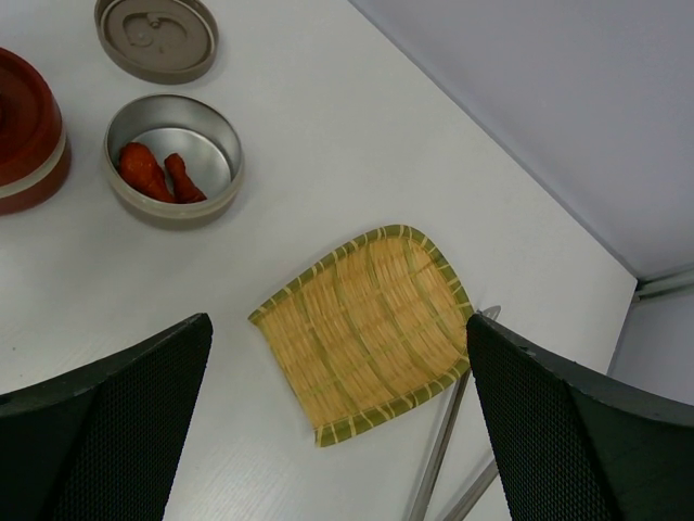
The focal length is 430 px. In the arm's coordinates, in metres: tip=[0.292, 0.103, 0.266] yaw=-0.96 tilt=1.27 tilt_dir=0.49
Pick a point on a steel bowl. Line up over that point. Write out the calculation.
Steel bowl: pixel (171, 124)
Where the gripper would land: (230, 385)
Gap right in the image: about -0.083 m
Gap up in the image: about 0.230 m
Image right, in the arm's axes = (cos(yaw), sin(yaw)) = (cos(-0.96), sin(-0.96)) = (0.574, -0.819)
Image up, in the arm's axes = (-sin(yaw), cos(yaw)) = (0.819, 0.574)
Move = gap right * image right + gap up * image up = -0.083 * (0.574, -0.819) + 0.230 * (0.819, 0.574) = (0.141, 0.200) m
Target = tip + move = (0.292, 0.103) + (0.141, 0.200) = (0.433, 0.303) m
Distance to move = sqrt(0.141^2 + 0.200^2) = 0.245 m
Lined up already (within 0.02 m)? 0.245 >= 0.02, so no
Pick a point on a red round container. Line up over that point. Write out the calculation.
Red round container: pixel (35, 147)
Where the gripper would land: (230, 385)
Gap right in the image: about -0.167 m
Gap up in the image: about 0.156 m
Image right, in the arm's axes = (cos(yaw), sin(yaw)) = (cos(-0.96), sin(-0.96)) = (0.574, -0.819)
Image up, in the arm's axes = (-sin(yaw), cos(yaw)) = (0.819, 0.574)
Move = gap right * image right + gap up * image up = -0.167 * (0.574, -0.819) + 0.156 * (0.819, 0.574) = (0.032, 0.226) m
Target = tip + move = (0.292, 0.103) + (0.032, 0.226) = (0.324, 0.329) m
Distance to move = sqrt(0.032^2 + 0.226^2) = 0.228 m
Lined up already (within 0.02 m)? 0.228 >= 0.02, so no
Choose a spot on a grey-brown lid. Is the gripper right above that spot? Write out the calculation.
Grey-brown lid: pixel (163, 40)
Where the gripper would land: (230, 385)
Gap right in the image: about -0.108 m
Gap up in the image: about 0.338 m
Image right, in the arm's axes = (cos(yaw), sin(yaw)) = (cos(-0.96), sin(-0.96)) = (0.574, -0.819)
Image up, in the arm's axes = (-sin(yaw), cos(yaw)) = (0.819, 0.574)
Move = gap right * image right + gap up * image up = -0.108 * (0.574, -0.819) + 0.338 * (0.819, 0.574) = (0.215, 0.282) m
Target = tip + move = (0.292, 0.103) + (0.215, 0.282) = (0.507, 0.385) m
Distance to move = sqrt(0.215^2 + 0.282^2) = 0.355 m
Lined up (within 0.02 m)? 0.355 >= 0.02, so no
